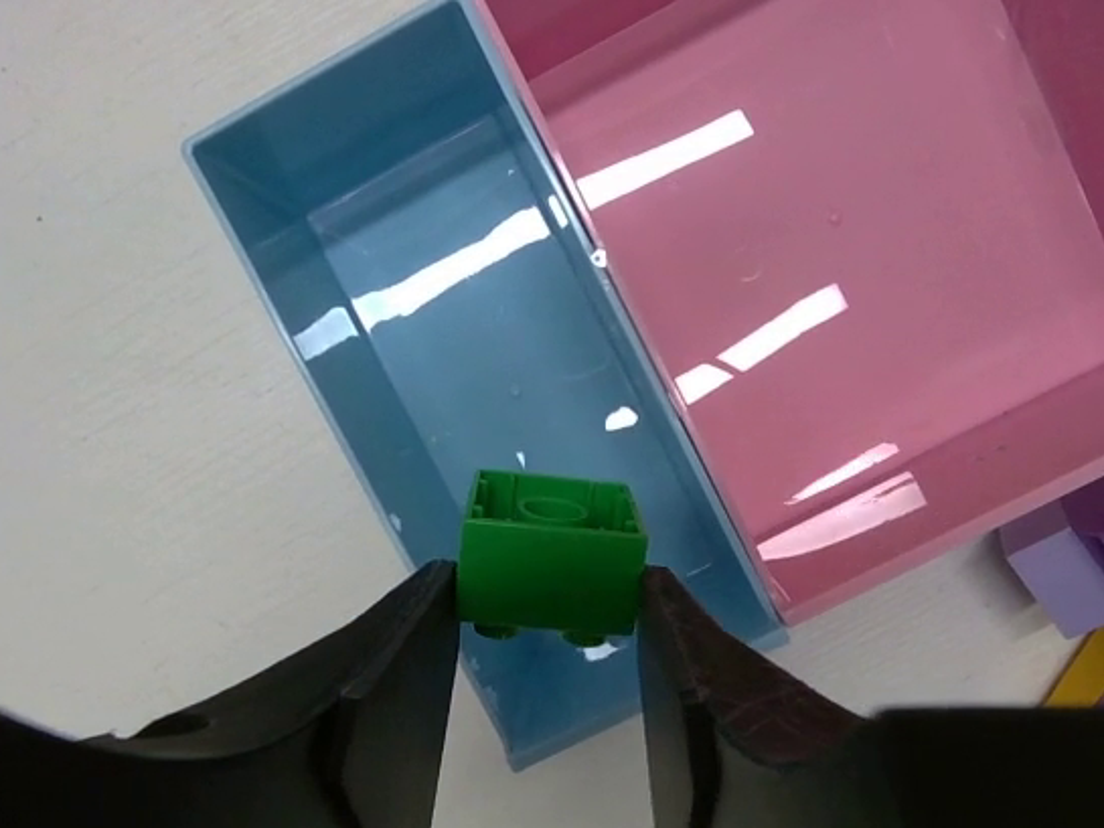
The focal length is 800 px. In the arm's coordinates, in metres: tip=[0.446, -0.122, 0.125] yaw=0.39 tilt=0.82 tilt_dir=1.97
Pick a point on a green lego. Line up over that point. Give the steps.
Green lego: at (556, 547)
Going straight down, the gripper lands at: (545, 582)
Offset right in the image ≈ 0.002 m
Offset up in the image ≈ 0.008 m
Image right, in the arm's axes = (cos(yaw), sin(yaw)) = (cos(0.39), sin(0.39)) = (0.925, 0.380)
Image up, in the arm's axes = (-sin(yaw), cos(yaw)) = (-0.380, 0.925)
Move = offset right · image right + offset up · image up = 0.002 · (0.925, 0.380) + 0.008 · (-0.380, 0.925) = (-0.001, 0.008) m
Target = tip + move = (0.446, -0.122) + (-0.001, 0.008) = (0.445, -0.114) m
Distance to move = √((-0.001)² + 0.008²) = 0.008 m
Lined up to begin with (within 0.02 m)? 0.008 < 0.02, so yes
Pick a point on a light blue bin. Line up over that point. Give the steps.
Light blue bin: at (389, 197)
Going straight down, the gripper lands at: (545, 582)
Offset right in the image ≈ -0.055 m
Offset up in the image ≈ 0.101 m
Image right, in the arm's axes = (cos(yaw), sin(yaw)) = (cos(0.39), sin(0.39)) = (0.925, 0.380)
Image up, in the arm's axes = (-sin(yaw), cos(yaw)) = (-0.380, 0.925)
Move = offset right · image right + offset up · image up = -0.055 · (0.925, 0.380) + 0.101 · (-0.380, 0.925) = (-0.089, 0.073) m
Target = tip + move = (0.446, -0.122) + (-0.089, 0.073) = (0.357, -0.049) m
Distance to move = √((-0.089)² + 0.073²) = 0.115 m
Lined up to begin with (within 0.02 m)? 0.115 ≥ 0.02, so no
